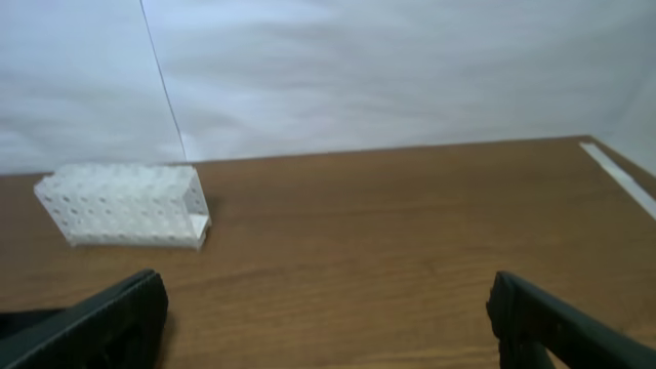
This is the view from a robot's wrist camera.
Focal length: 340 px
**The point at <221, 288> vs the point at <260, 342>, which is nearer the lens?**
Going with the point at <260, 342>.

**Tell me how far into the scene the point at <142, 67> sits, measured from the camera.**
50.4 cm from the camera.

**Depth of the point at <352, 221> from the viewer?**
47.1 cm or so.

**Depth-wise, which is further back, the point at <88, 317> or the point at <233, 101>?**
The point at <233, 101>.

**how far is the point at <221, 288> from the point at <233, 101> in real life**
That's roughly 30.9 cm.

